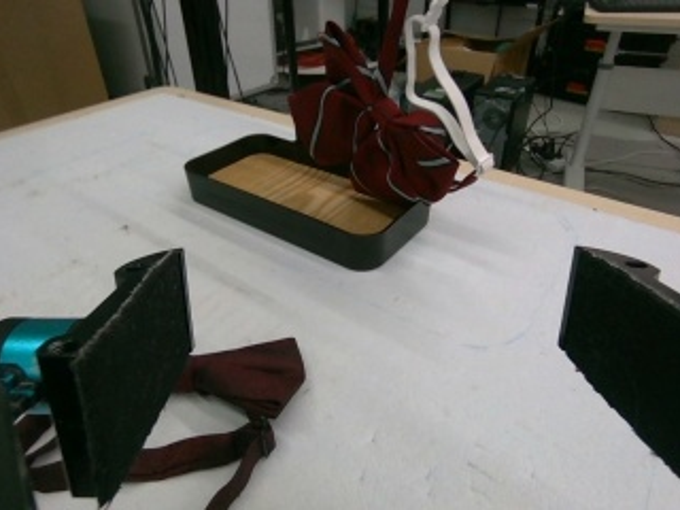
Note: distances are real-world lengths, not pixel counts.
* **straight-line distance the point at [32, 358] to the point at [49, 71]:** 2.025 m
* **the point at [128, 200] to the point at [81, 86] straight line:** 1.710 m
* **the point at [251, 419] observed depth:** 0.210 m
* **the point at [638, 396] camera range:** 0.080 m
* **the point at [409, 200] camera depth:** 0.337 m
* **estimated depth of the point at [128, 200]:** 0.403 m
* **which nearer the point at [32, 358] vs the point at [81, 86]:** the point at [32, 358]
* **Euclidean distance the point at [251, 419] to the point at [638, 396]:** 0.167 m
